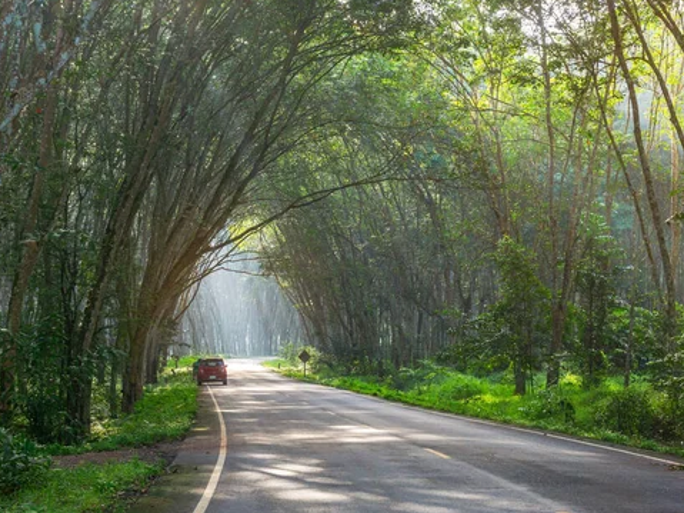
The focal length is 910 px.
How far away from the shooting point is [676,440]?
18.0 metres

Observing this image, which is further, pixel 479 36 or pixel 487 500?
pixel 479 36

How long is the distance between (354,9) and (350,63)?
10080 mm

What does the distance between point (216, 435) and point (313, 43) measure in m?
11.4

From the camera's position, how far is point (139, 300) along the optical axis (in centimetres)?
2553

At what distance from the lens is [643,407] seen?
19013 millimetres

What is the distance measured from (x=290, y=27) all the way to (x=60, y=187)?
6.17m

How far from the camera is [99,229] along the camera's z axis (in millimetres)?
23044

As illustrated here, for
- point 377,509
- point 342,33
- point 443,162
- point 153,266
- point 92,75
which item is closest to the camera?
point 377,509

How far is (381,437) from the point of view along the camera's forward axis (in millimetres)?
17739

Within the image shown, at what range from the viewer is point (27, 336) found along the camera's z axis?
17.3 m

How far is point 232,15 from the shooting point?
62.5 feet

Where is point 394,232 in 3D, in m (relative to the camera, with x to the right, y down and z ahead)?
(2.41, -1.11, 41.37)

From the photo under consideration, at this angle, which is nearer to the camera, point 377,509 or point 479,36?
point 377,509

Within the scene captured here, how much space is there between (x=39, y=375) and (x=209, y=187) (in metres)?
15.5

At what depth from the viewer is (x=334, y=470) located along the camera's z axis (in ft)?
41.6

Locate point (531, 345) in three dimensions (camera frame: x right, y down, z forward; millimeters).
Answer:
(5598, 2610, 26658)

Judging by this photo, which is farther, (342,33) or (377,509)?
(342,33)

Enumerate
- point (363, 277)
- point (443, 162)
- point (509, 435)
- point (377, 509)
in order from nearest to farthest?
point (377, 509) < point (509, 435) < point (443, 162) < point (363, 277)

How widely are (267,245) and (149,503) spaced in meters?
48.2

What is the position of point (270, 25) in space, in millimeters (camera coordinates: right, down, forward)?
(-1595, -5172, 20372)

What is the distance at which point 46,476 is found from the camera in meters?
11.4

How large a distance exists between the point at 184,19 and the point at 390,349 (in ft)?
121
